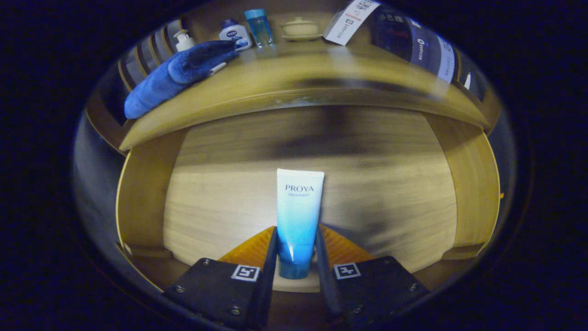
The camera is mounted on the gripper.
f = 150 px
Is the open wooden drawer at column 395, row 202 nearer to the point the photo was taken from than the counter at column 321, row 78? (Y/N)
N
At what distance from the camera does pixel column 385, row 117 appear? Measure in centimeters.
~21.7 centimeters
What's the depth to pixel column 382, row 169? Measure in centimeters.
~18.2 centimeters
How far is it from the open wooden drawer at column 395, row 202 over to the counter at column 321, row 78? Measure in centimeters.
~18.1 centimeters
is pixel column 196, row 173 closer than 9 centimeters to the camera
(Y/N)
N
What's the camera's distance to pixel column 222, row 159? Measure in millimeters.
~211 millimeters
